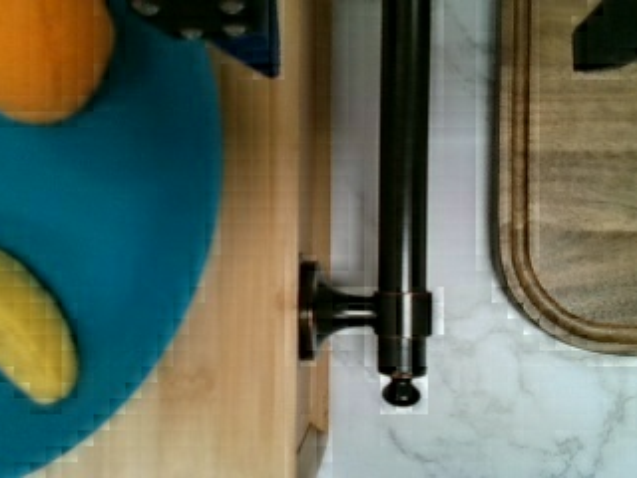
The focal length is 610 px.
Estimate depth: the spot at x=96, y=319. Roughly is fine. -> 0.23m.
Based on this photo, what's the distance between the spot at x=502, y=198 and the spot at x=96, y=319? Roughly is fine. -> 0.21m.
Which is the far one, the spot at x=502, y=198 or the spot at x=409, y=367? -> The spot at x=502, y=198.
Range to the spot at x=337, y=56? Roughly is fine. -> 0.35m.
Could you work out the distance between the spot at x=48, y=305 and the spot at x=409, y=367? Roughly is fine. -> 0.14m.
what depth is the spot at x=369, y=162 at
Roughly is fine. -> 0.35m.
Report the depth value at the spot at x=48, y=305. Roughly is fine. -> 0.22m.
